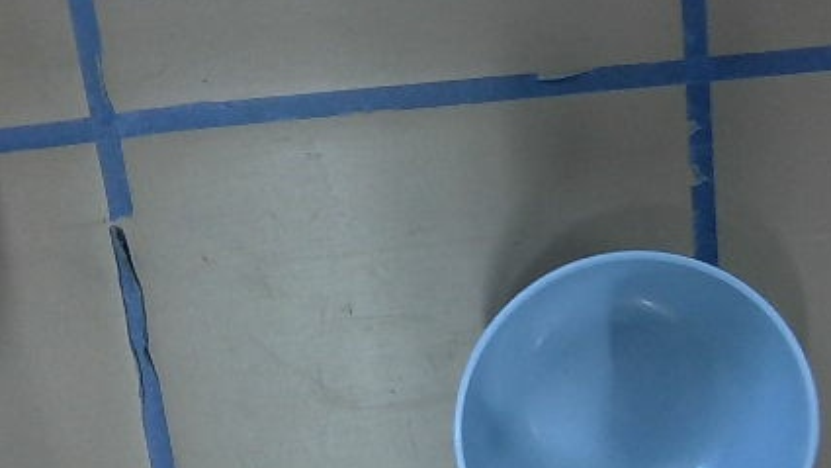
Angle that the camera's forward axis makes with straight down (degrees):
12
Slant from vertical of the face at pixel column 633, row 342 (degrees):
88
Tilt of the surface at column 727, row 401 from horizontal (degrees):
48
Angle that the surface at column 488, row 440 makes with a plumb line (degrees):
25
